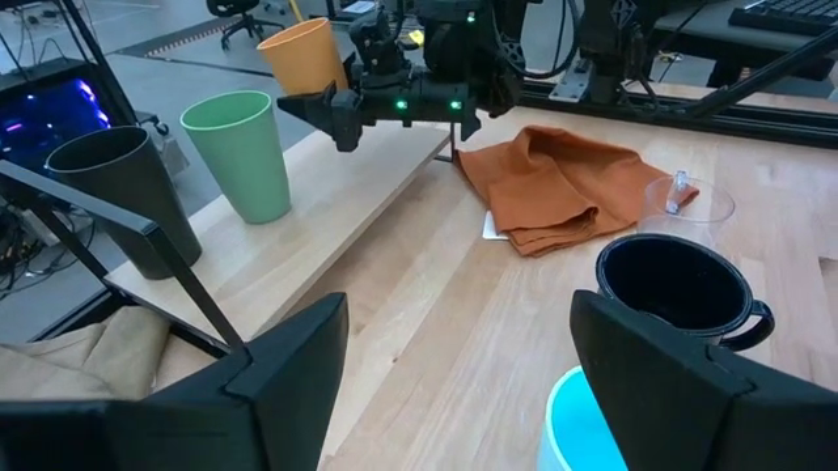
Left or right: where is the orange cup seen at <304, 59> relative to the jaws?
left
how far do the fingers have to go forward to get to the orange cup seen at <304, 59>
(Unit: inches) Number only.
14.6
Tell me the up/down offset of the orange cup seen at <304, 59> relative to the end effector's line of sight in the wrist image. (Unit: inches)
up 3.2
